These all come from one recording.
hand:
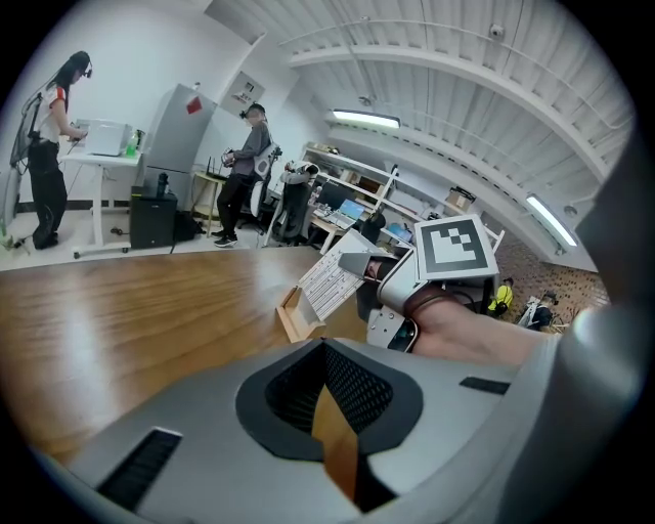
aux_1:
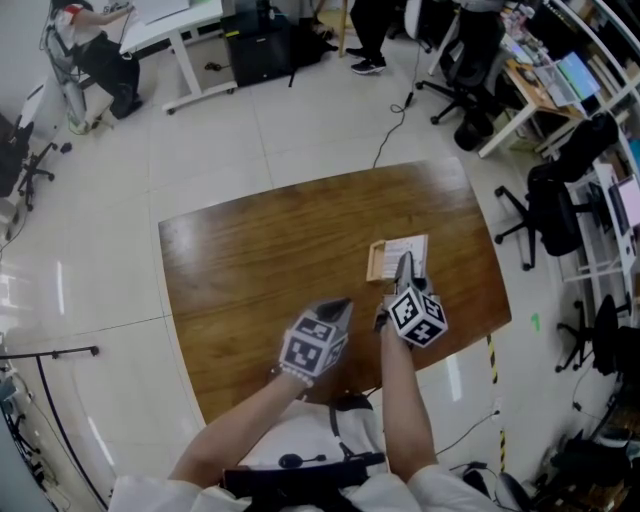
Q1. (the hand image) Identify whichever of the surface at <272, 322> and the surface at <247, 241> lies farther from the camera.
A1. The surface at <247, 241>.

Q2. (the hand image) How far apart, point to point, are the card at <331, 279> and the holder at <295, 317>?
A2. ~10.0 centimetres.

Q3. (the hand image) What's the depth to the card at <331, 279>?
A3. ~24.3 centimetres.

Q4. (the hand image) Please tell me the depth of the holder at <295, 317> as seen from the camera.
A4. ~26.7 centimetres.

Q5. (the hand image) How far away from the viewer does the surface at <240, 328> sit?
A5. ~22.5 centimetres.

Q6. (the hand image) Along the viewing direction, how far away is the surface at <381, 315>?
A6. ~14.7 centimetres.

